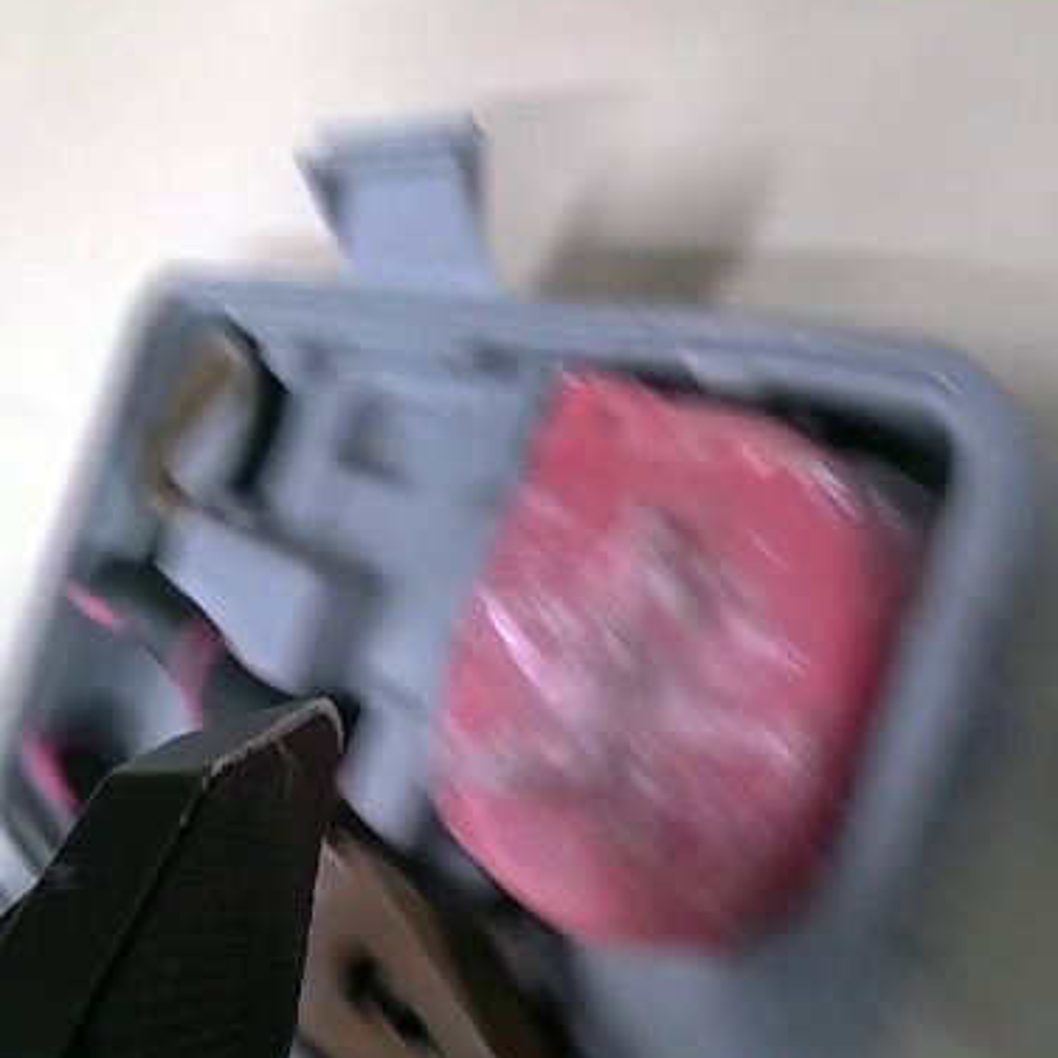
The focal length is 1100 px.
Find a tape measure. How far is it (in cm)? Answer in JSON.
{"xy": [665, 673], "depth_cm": 11.1}
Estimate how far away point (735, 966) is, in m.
0.11
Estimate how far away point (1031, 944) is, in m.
0.10
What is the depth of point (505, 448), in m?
0.15
